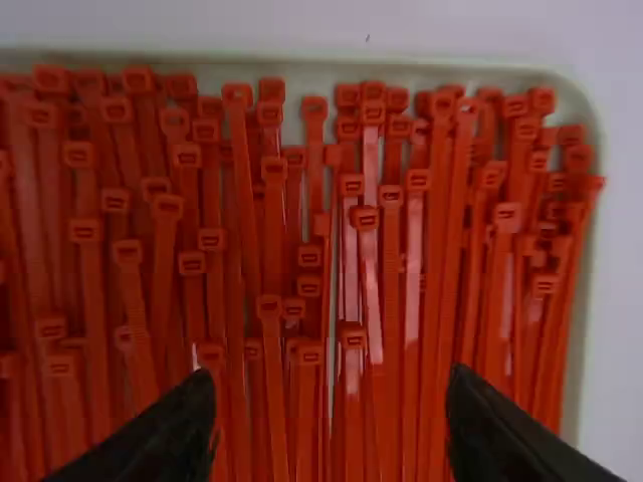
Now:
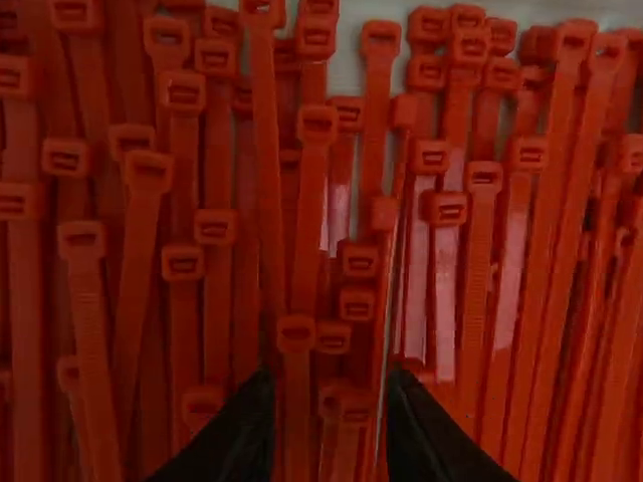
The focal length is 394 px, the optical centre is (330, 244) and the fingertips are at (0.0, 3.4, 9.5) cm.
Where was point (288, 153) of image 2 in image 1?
[257, 187]
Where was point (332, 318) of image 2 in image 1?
[292, 295]
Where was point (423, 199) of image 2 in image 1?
[349, 212]
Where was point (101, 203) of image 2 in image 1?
[138, 227]
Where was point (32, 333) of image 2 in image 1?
[98, 313]
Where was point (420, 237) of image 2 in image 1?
[350, 237]
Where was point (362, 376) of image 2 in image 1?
[315, 332]
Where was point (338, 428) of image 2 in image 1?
[300, 366]
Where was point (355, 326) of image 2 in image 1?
[307, 300]
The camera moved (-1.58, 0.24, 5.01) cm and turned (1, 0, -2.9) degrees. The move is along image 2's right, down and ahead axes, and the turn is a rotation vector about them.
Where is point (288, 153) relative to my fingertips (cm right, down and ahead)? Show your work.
In image 1: (257, 187)
Lens distortion: small
Corrected for the turn = (257, 187) rotated by (-1, 0, 2.9) degrees = (260, 190)
Shift in y = 190 - 153 = 37 px
Pixels from centre = 190 - 244 = -54 px
Depth = (focal length × move down - pixels from centre × move ahead) / shift = (394 × 0.24 - (-54) × 5.01) / 37 = (94.56 - (-270.54)) / 37 = 365.1 / 37 = 9.9 cm
Right of the camera = (x - centre x) × depth / focal length = (288 - 330) × 9.9 / 394 = -1.1 cm
Down from the camera = (y - centre y) × depth / focal length = (153 - 244) × 9.9 / 394 = -2.3 cm
Offset = (right, down, depth) - fingertips = (-1.1, -2.3, 9.9) - (0.0, 3.4, 9.5) = (-1.1, -5.7, 0.4) cm
Is that point where the fingertips would close? no
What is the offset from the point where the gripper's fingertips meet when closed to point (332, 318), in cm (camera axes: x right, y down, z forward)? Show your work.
In image 1: (292, 295)
Lens distortion: small
Corrected for the turn = (292, 295) rotated by (-1, 0, 2.9) degrees = (289, 300)
Shift in x = 289 - 332 = -43 px
Pixels from centre = 289 - 330 = -41 px
Depth = (focal length × move right - pixels from centre × move ahead) / shift = (394 × (-1.58) - (-41) × 5.01) / (-43) = (-622.52 - (-205.41)) / (-43) = -417.11 / (-43) = 9.7 cm
Right of the camera = (x - centre x) × depth / focal length = (332 - 330) × 9.7 / 394 = 0.0 cm
Down from the camera = (y - centre y) × depth / focal length = (318 - 244) × 9.7 / 394 = 1.8 cm
Offset = (right, down, depth) - fingertips = (0.0, 1.8, 9.7) - (0.0, 3.4, 9.5) = (0.0, -1.6, 0.2) cm
Is that point where the fingertips would close? maybe
